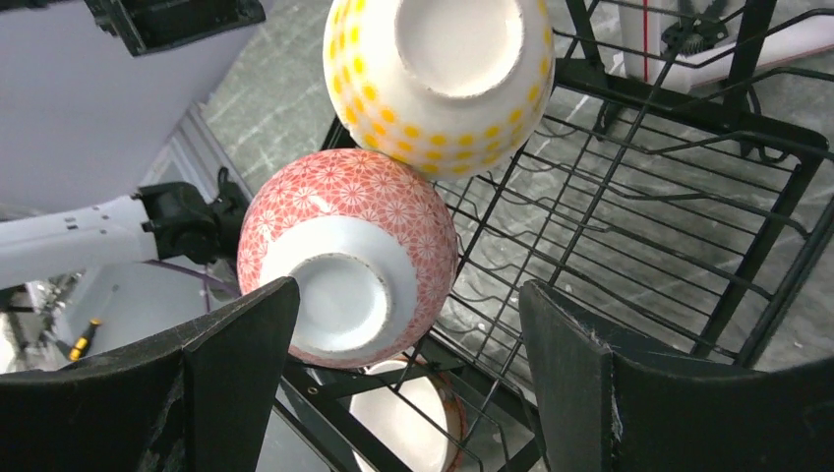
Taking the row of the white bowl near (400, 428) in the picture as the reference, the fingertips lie above it.
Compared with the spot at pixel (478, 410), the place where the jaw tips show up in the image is higher.
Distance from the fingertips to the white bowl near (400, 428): 307 millimeters.
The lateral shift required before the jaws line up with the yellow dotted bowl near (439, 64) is 11 millimeters right.
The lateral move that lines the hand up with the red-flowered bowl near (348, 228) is 26 millimeters left.
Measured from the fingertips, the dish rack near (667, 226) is 311 millimeters away.
